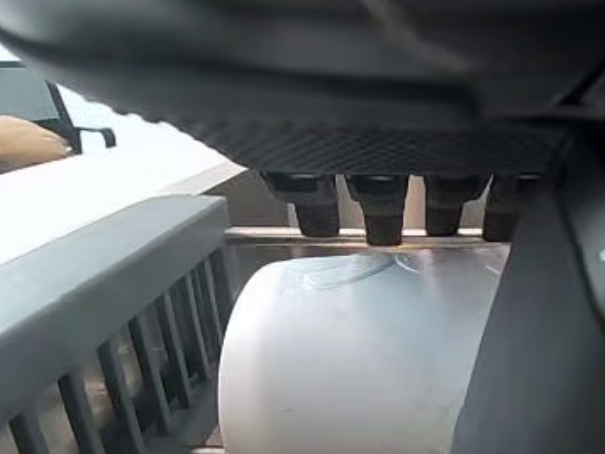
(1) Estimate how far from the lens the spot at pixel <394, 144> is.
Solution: 7 cm.
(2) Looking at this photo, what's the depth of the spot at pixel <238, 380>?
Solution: 11 cm.
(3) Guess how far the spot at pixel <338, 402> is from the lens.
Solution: 10 cm.
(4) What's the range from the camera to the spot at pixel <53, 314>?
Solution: 12 cm.
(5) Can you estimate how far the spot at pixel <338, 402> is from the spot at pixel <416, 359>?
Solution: 2 cm.
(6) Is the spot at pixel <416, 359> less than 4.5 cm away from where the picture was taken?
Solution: Nope.
